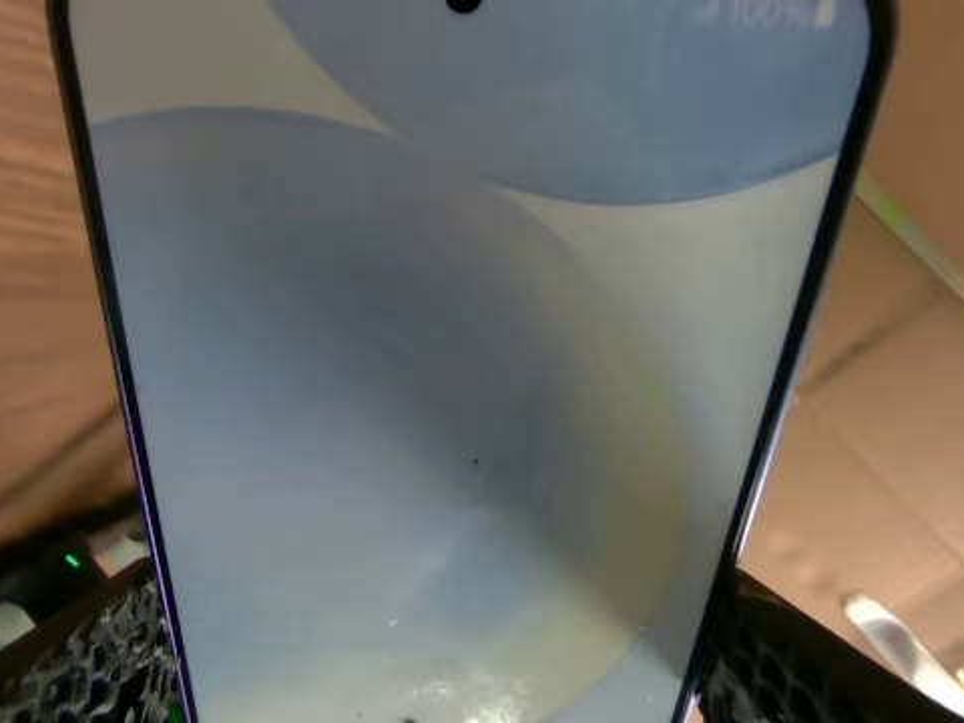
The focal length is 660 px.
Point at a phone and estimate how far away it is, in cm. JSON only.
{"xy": [466, 211], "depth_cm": 6.3}
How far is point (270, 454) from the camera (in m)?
0.07
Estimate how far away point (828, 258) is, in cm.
6.3
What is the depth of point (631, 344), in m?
0.07
